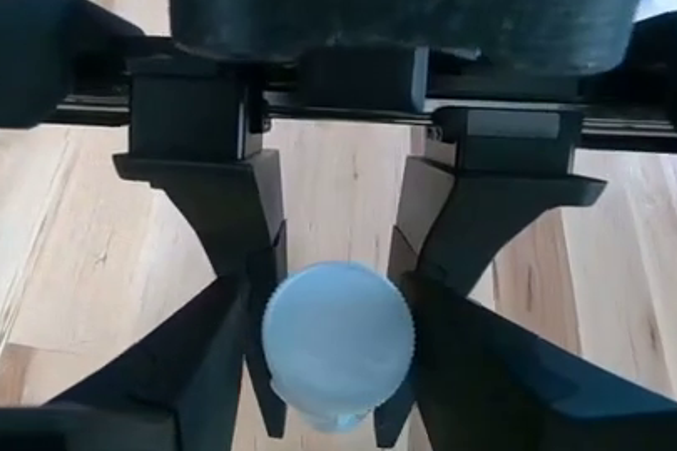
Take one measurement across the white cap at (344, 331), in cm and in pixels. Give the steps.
Real size ≈ 2.8 cm
Endpoints: (279, 396), (392, 284)
Apparent size = √((392 - 279)² + (396 - 284)²) = 159 px
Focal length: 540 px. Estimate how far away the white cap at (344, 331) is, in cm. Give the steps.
Distance from the camera = focal length × real size / apparent size = 540 × 2.8 / 159 = 9.5 cm
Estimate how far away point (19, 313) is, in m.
0.234
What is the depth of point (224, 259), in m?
0.118
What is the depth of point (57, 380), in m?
0.223
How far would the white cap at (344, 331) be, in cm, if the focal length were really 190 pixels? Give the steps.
Distance from the camera = focal length × real size / apparent size = 190 × 2.8 / 159 = 3.3 cm
